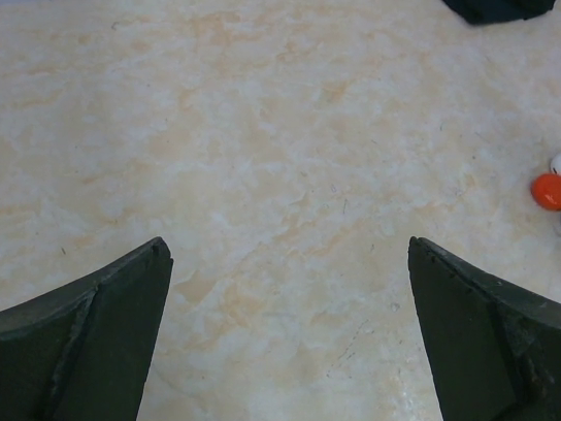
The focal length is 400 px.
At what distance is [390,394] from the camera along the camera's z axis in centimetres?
37.3

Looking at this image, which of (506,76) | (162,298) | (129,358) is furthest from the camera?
(506,76)

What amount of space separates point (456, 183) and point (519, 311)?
0.440 meters

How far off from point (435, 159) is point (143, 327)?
457 mm

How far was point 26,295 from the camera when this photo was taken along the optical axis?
37.8 cm

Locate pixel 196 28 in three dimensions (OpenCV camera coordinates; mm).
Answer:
(-118, -257, 560)

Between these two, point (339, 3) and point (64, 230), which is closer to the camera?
point (64, 230)

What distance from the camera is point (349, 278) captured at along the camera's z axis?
419 millimetres

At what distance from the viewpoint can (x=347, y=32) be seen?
1.940ft

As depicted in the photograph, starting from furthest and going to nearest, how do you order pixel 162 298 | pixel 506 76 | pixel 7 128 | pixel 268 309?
pixel 506 76, pixel 7 128, pixel 268 309, pixel 162 298

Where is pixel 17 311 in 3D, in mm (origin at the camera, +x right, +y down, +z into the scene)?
(-55, 21, 85)

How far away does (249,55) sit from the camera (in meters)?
0.548

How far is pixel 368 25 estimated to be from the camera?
0.604 meters

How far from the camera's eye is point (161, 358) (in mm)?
366

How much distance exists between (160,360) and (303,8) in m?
0.523

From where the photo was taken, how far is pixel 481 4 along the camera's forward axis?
2.004 ft

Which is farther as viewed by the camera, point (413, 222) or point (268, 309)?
point (413, 222)

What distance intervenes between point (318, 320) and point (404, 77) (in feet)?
1.199

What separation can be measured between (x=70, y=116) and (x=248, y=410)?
37.8 centimetres

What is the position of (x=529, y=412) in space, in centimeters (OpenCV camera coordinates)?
(4.7, 3.8, 7.5)

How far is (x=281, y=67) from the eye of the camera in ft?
1.782

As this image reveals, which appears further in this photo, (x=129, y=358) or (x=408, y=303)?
(x=408, y=303)

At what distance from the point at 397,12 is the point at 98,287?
2.182 ft
